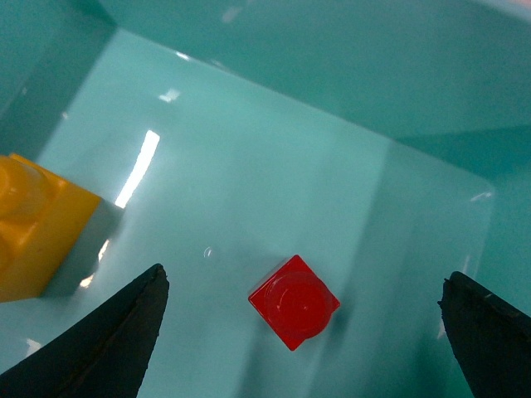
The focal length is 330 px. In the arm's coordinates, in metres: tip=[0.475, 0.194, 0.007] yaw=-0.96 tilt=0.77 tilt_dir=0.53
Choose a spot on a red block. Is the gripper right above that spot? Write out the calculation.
Red block: at (294, 302)
Spot straight below the gripper: (287, 283)
Error right in the picture ~ 0.002 m
Error up in the picture ~ -0.008 m
Picture right, in the arm's axes = (cos(yaw), sin(yaw)) = (cos(-0.96), sin(-0.96)) = (0.574, -0.819)
Picture up, in the arm's axes = (-sin(yaw), cos(yaw)) = (0.819, 0.574)
Move = error right * picture right + error up * picture up = 0.002 * (0.574, -0.819) + (-0.008) * (0.819, 0.574) = (-0.005, -0.006) m
Goal = tip + move = (0.475, 0.194) + (-0.005, -0.006) = (0.470, 0.188) m
Length of the move = sqrt((-0.005)**2 + (-0.006)**2) = 0.008 m
Lined up (within 0.02 m)? 0.008 < 0.02, so yes
